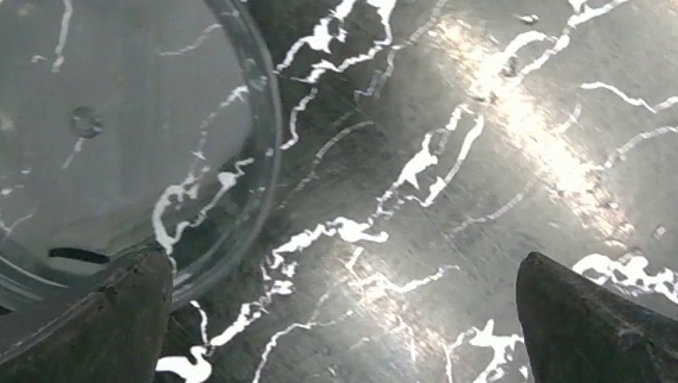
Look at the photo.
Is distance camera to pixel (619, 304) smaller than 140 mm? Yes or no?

yes

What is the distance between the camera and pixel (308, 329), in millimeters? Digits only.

273

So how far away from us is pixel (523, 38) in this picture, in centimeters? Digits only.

24.1

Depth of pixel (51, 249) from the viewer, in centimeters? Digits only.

26.3

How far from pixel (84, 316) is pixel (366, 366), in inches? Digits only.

7.6

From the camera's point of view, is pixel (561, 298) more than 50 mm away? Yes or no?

yes

